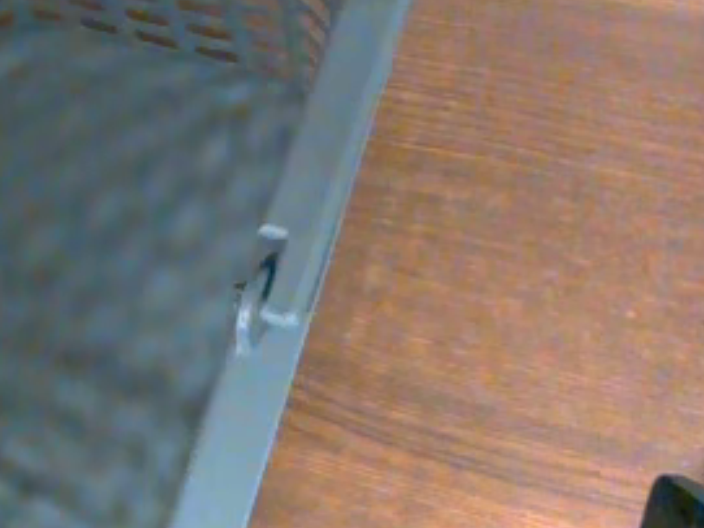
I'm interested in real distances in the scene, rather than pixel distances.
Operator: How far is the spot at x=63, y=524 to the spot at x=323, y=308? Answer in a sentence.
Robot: The straight-line distance between the spot at x=63, y=524 and the spot at x=323, y=308 is 18.1cm.
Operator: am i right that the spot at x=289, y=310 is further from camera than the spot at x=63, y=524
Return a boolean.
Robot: false
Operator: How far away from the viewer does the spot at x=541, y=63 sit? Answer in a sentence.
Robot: The spot at x=541, y=63 lies at roughly 49.0cm from the camera.
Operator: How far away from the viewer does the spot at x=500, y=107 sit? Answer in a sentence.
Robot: Measured from the camera, the spot at x=500, y=107 is 48.7cm away.
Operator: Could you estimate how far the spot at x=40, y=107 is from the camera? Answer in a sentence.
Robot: From the viewpoint of this photo, the spot at x=40, y=107 is 47.3cm away.
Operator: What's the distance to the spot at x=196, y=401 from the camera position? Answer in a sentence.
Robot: The range from the camera to the spot at x=196, y=401 is 44.0cm.
